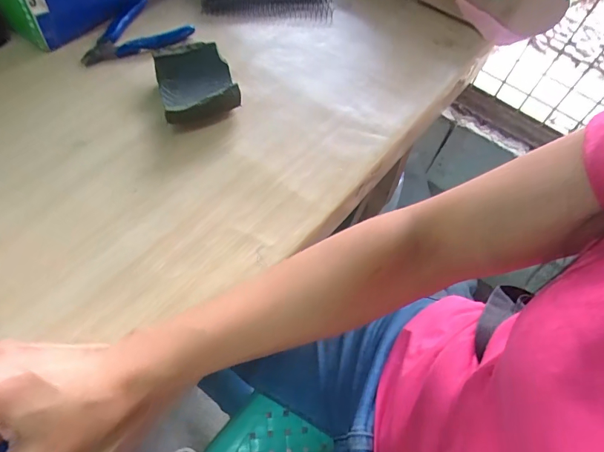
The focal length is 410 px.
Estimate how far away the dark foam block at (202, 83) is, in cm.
41.5
